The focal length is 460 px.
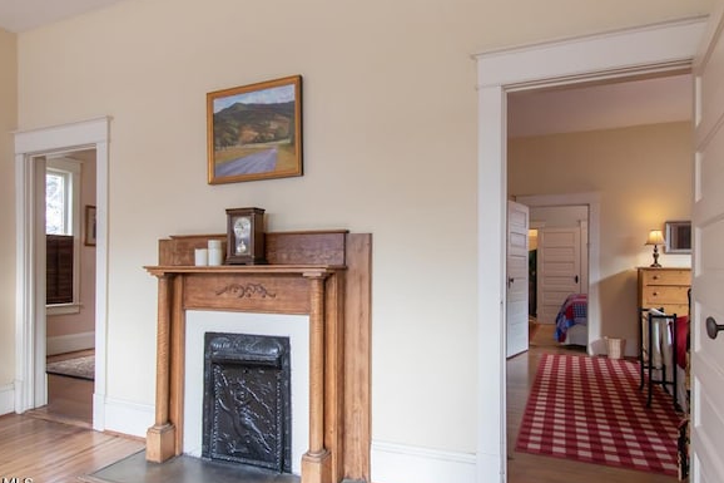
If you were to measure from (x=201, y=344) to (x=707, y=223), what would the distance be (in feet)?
8.63

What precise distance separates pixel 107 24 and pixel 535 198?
5.37m

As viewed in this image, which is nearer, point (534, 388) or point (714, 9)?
point (714, 9)

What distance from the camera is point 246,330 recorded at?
8.93 feet

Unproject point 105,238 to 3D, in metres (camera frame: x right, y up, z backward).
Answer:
(-1.82, 0.02, -3.32)

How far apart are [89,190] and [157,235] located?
154 inches

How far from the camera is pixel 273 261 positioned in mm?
2737

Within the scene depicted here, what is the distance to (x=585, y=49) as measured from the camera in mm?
2126

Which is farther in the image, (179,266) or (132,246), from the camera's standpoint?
(132,246)

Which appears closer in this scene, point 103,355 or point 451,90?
point 451,90

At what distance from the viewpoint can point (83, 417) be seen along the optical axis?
355 cm

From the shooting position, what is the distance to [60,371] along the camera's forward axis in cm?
481

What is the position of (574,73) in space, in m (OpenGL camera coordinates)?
(0.99, 0.78, -2.14)

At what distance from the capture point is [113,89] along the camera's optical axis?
11.0ft

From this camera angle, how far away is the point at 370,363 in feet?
8.25

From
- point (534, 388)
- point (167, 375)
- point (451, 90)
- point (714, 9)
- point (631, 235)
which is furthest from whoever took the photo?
point (631, 235)

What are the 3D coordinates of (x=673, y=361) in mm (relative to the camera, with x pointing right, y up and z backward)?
(2453, -947, -3637)

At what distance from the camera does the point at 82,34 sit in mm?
3474

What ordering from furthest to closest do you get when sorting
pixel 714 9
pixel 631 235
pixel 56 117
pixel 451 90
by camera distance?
pixel 631 235 → pixel 56 117 → pixel 451 90 → pixel 714 9

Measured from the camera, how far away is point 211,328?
2826 millimetres

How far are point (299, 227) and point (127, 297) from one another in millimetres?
1461

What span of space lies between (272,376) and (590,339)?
4.90 meters

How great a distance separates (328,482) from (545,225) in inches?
314
